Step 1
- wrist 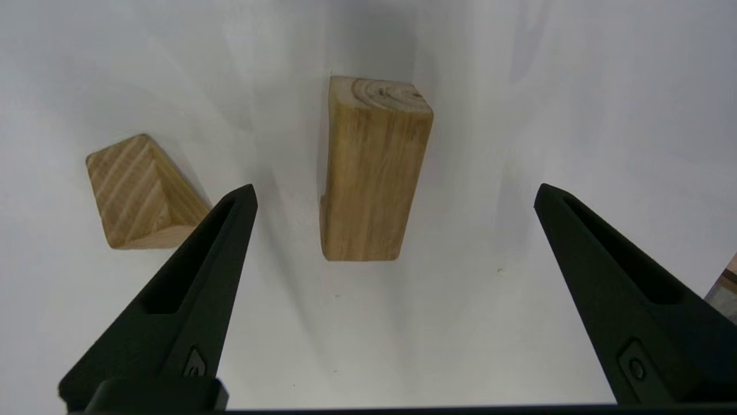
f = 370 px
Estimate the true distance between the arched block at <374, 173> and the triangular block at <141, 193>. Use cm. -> 8.1 cm.
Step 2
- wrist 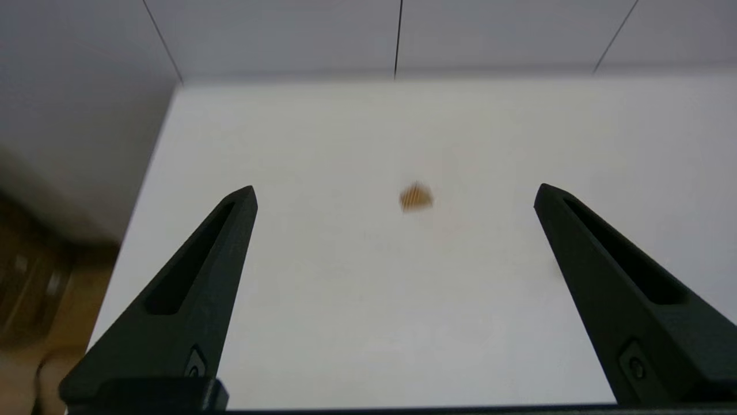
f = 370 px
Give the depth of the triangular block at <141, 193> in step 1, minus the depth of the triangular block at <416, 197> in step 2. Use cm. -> -41.8 cm.
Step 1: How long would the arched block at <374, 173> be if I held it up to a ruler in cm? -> 6.6 cm.
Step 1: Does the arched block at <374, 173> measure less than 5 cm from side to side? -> Yes.
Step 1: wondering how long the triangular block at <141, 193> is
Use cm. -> 4.4 cm.
